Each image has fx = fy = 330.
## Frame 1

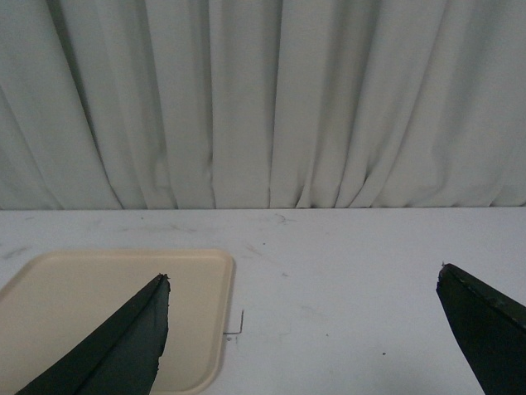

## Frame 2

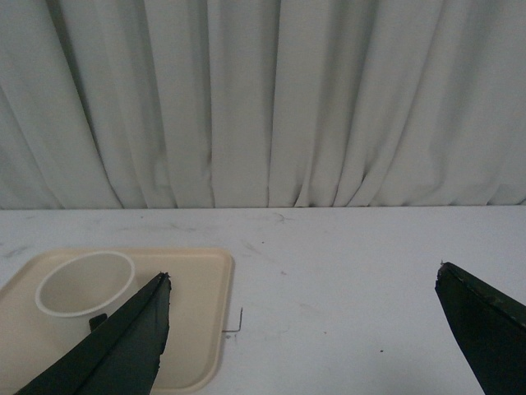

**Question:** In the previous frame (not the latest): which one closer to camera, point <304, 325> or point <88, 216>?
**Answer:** Point <304, 325>.

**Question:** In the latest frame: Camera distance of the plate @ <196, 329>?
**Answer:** 389mm.

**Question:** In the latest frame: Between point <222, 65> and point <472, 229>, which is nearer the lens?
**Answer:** Point <222, 65>.

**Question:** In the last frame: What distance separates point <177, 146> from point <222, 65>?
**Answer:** 141mm.

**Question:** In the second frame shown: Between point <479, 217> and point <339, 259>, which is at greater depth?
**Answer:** Point <479, 217>.

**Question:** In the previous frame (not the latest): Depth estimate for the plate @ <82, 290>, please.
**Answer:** 447mm.

